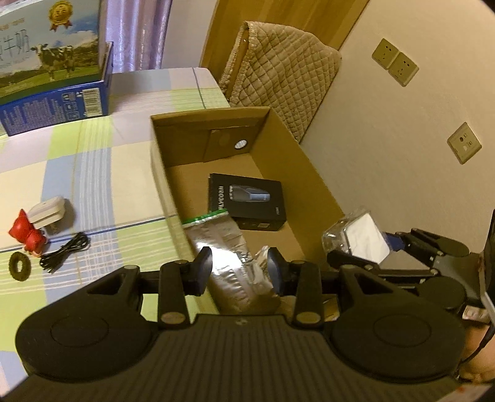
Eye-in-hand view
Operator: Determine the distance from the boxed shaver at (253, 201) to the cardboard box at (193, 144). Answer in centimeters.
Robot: about 13.9 centimeters
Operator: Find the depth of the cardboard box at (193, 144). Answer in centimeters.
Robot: about 37.7 centimeters
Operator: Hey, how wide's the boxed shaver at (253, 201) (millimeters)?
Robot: about 86 millimeters
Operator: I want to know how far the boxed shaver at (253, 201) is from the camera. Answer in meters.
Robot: about 0.364 meters
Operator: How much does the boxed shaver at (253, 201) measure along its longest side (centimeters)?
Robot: about 12.4 centimeters
